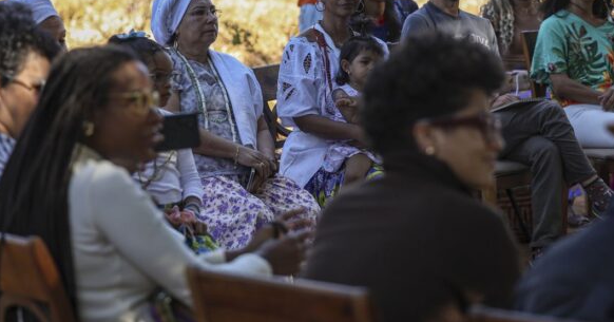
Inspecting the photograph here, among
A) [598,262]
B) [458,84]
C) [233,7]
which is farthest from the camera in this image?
[233,7]

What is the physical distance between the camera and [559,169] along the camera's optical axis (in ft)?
19.8

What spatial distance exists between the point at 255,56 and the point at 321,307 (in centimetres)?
1101

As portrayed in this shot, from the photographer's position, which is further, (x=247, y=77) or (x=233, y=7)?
(x=233, y=7)

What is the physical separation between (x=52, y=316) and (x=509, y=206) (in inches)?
166

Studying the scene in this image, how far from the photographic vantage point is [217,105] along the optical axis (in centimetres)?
557

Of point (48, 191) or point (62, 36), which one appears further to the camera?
point (62, 36)

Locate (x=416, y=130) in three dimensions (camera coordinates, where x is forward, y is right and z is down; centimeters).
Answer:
(268, 24, -7)

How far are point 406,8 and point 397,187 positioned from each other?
5.08 metres

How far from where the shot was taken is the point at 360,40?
5.66 meters

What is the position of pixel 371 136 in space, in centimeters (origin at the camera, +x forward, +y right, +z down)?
(276, 15, -5)

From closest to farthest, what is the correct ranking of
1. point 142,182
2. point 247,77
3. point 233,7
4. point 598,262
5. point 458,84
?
point 598,262 < point 458,84 < point 142,182 < point 247,77 < point 233,7

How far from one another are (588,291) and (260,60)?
11.0 m

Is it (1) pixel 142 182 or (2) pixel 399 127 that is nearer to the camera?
(2) pixel 399 127

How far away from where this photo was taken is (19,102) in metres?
3.56

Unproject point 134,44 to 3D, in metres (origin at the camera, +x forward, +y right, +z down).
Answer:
(4.96, -0.69, -0.47)

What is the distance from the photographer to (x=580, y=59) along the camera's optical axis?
6615 millimetres

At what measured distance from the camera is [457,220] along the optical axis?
2466 mm

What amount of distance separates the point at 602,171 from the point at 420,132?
3.90m

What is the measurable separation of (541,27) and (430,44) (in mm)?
4077

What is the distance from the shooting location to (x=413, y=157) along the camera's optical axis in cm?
262

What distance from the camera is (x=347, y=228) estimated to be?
258 cm

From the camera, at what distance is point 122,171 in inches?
114
